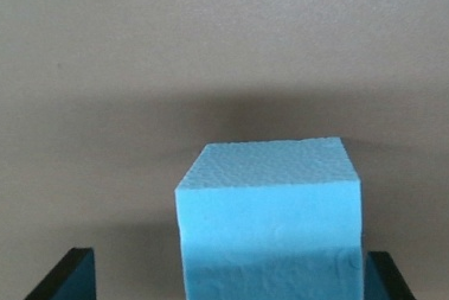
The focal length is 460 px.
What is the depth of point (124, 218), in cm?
20.0
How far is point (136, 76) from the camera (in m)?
0.192
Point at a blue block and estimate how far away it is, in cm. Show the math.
Position in the image: (271, 210)
Edge pixels: (182, 250), (361, 244)
Apparent span = √((361 − 182)² + (250 − 244)²) = 179 px
True span ≈ 5.3 cm
Depth = focal length × true span / apparent span = 460 × 5.3 / 179 = 13.6 cm
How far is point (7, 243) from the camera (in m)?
0.205
